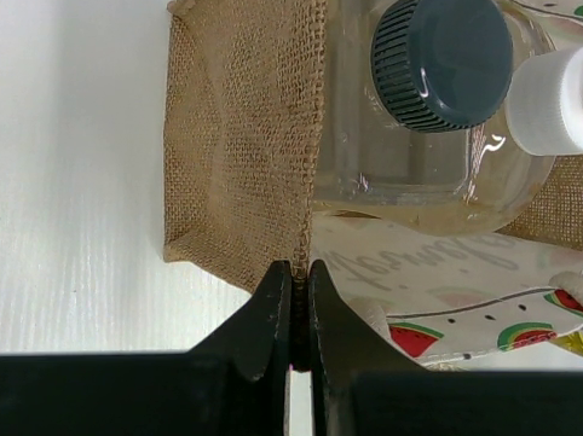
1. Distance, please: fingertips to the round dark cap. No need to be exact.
I estimate 3in.
